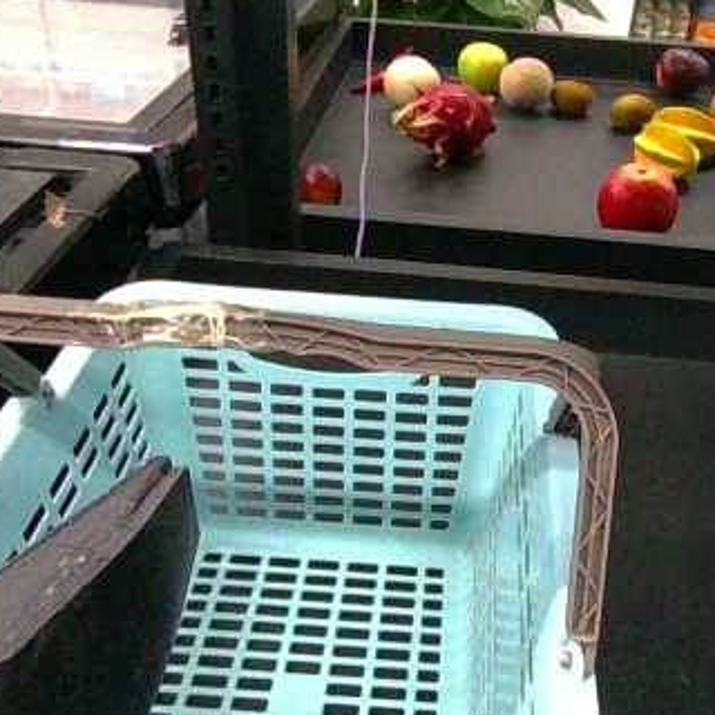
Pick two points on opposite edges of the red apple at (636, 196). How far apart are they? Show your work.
True size: about 9.4 cm
Endpoints: (600, 193), (678, 200)
Size in pixels = sqrt((678 - 600)^2 + (200 - 193)^2) = 78 px
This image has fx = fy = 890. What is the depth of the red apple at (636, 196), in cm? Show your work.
Depth = focal length * true size / size in pixels = 890 * 9.4 / 78 = 107.3 cm
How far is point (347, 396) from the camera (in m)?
0.60
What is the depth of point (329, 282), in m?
0.86
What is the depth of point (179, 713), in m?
0.53
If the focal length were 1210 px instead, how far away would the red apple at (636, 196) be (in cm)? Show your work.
Depth = focal length * true size / size in pixels = 1210 * 9.4 / 78 = 145.8 cm
